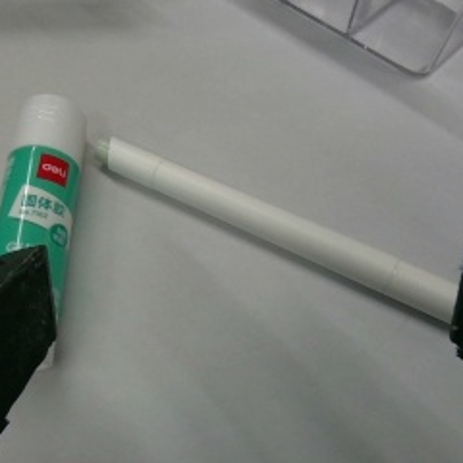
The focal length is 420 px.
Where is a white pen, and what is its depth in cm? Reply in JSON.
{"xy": [332, 249], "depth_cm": 14.2}
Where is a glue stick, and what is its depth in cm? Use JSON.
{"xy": [39, 190], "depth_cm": 13.6}
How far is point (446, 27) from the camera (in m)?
0.211
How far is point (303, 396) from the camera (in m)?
0.128
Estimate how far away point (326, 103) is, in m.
0.187
